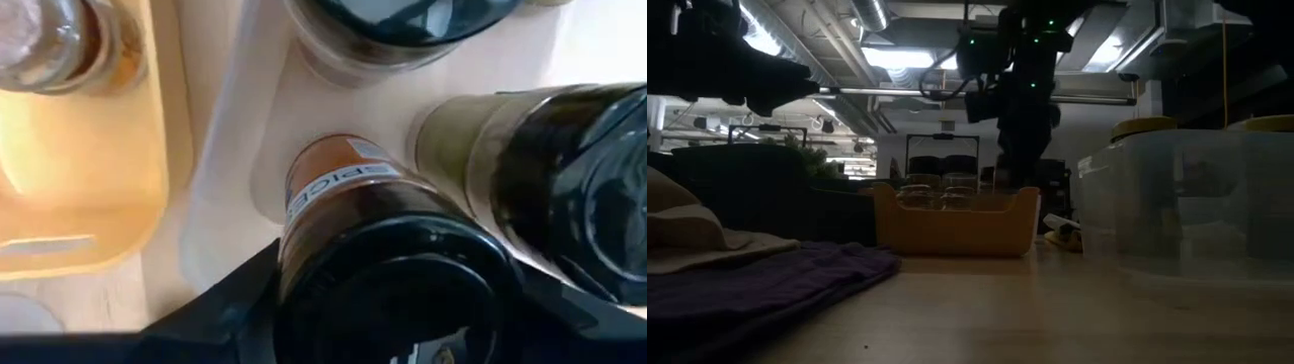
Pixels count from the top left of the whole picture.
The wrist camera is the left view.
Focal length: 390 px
### Determine whether the dark-lidded spice jar @ column 392, row 300 is located at a distance greater than 95 mm from the camera.
no

### Any idea how far pixel column 6, row 134 is from the dark-lidded spice jar @ column 392, row 300?
181 mm

### Tell me if pixel column 121, row 221 is farther away than pixel column 531, row 182.
yes

### What distance is there between pixel column 315, row 244 and pixel column 531, row 182?
47 mm

### Find the depth of pixel column 221, row 9.
162 mm

### What is the depth value of pixel column 511, row 144?
88 mm

